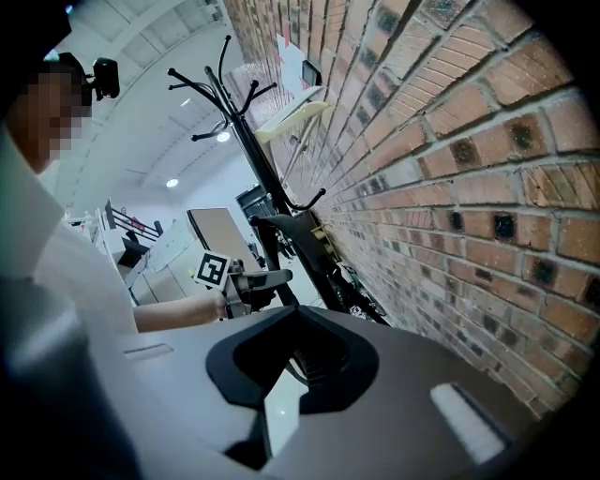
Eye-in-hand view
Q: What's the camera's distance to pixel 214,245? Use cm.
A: 180.5
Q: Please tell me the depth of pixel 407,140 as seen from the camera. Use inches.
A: 8.3
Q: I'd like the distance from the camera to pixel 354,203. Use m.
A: 0.654
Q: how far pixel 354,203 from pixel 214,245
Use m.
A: 1.889
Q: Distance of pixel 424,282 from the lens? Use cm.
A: 37.1
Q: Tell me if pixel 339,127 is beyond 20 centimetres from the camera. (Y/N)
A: Y.
